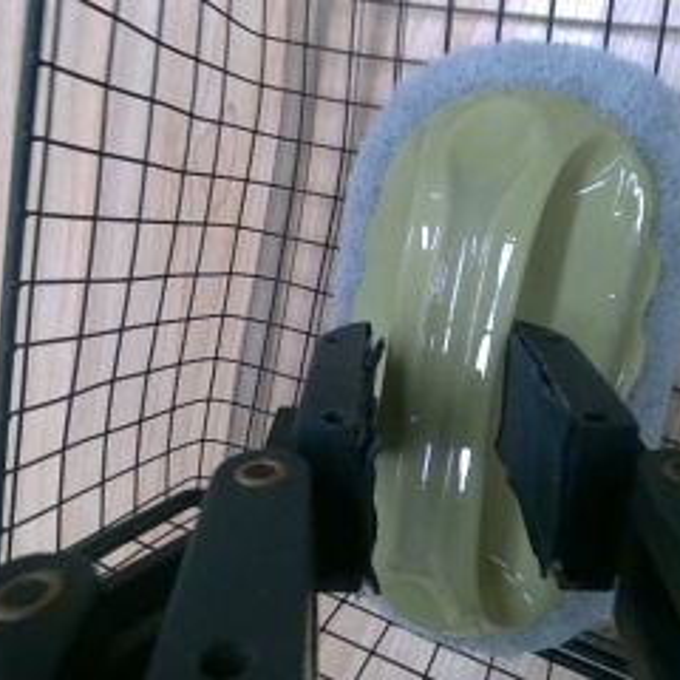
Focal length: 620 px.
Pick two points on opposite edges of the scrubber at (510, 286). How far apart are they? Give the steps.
True size: about 9.9 cm
Opposite edges: (439, 639), (558, 48)
Size in the image = sqrt((558 - 439)^2 + (639 - 48)^2) = 603 px
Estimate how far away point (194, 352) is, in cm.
19.1
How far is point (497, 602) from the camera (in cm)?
9.9
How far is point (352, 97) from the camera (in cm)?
16.4
